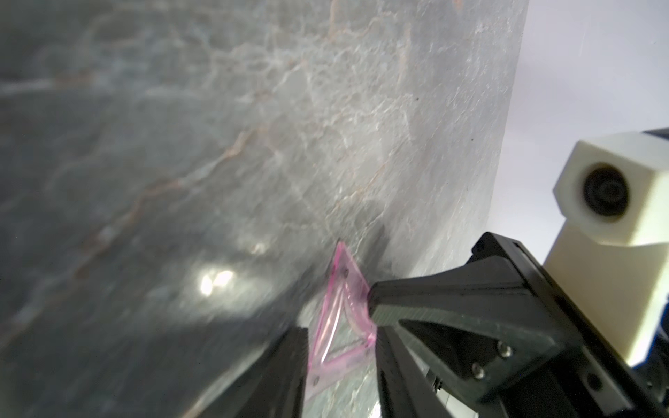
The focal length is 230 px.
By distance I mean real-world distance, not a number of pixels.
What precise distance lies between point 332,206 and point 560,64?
465mm

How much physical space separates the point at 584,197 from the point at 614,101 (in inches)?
16.54

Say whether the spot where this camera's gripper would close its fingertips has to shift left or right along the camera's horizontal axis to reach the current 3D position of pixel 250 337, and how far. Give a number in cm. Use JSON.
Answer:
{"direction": "left", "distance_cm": 2.9}

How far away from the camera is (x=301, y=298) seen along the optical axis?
0.095 m

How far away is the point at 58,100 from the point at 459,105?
0.219 meters

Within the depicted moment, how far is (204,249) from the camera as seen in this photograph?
6.1 centimetres

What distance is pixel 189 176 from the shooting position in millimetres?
55

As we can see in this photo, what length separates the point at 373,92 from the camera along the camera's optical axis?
102 millimetres

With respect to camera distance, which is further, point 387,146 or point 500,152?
point 500,152

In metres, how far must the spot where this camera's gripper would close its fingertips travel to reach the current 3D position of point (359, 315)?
0.041

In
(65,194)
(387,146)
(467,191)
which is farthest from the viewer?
(467,191)

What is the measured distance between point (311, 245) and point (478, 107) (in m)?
0.241

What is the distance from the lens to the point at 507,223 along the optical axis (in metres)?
0.492

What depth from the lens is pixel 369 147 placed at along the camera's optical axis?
4.26 inches

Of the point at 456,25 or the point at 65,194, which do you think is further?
the point at 456,25

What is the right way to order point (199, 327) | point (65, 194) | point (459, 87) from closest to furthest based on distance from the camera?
point (65, 194) < point (199, 327) < point (459, 87)

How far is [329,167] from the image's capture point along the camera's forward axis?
0.296 ft

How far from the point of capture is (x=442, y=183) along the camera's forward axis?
0.203 m

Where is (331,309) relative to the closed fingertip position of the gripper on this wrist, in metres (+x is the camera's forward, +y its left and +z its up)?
(0.017, 0.002, 0.004)

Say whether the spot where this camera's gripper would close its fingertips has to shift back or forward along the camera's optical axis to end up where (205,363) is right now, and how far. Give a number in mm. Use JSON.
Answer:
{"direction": "back", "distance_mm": 27}

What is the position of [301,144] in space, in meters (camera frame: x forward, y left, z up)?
(0.078, 0.011, 0.019)

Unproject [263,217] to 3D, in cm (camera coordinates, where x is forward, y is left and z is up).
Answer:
(7.3, 2.3, -0.3)

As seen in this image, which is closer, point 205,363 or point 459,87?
point 205,363

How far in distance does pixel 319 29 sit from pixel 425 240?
170 mm

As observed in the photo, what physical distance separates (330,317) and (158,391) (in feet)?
0.224

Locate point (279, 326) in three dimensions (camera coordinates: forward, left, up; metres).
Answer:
(0.088, 0.021, -0.042)

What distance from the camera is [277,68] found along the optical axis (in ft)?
0.217
